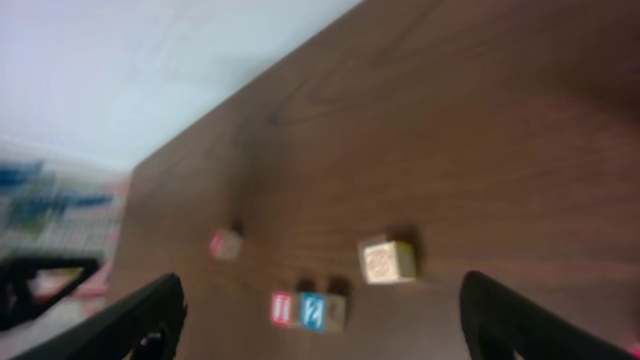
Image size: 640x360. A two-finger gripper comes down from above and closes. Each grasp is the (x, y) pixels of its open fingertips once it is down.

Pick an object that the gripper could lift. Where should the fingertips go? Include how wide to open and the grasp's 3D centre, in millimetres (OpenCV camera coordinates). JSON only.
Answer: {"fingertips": [[384, 301], [406, 224]], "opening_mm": 69, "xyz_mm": [68, 73, 279]}

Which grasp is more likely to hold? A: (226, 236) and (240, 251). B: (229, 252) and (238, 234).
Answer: A

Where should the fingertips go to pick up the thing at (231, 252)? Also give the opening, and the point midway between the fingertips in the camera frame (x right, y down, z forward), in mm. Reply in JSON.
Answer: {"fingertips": [[225, 259], [241, 227]], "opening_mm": 56, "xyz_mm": [-122, 95, 473]}

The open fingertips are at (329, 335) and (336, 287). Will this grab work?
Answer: Yes

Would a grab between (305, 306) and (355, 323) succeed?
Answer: Yes

